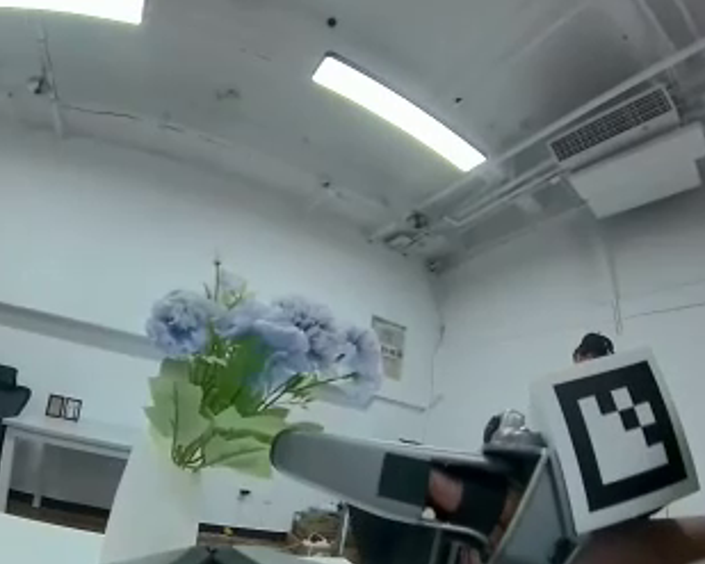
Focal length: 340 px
The range from the camera to point <489, 236> is 3.7 meters.
From where the picture was taken, the flowers located at <261, 348> is about 0.2 meters away.
In the depth comparison of point <493, 202> and point <391, 288>, the closer one is point <493, 202>.
The distance from the camera to point <503, 332> is 3.3 meters.
Measured point to point, the flowers located at <261, 348> and point <489, 236> are 3.8 meters apart.
Between point <395, 478> and point <51, 382>, the more distant from the lens is point <51, 382>.
Point <42, 498> sits 1.4 meters from the camera.
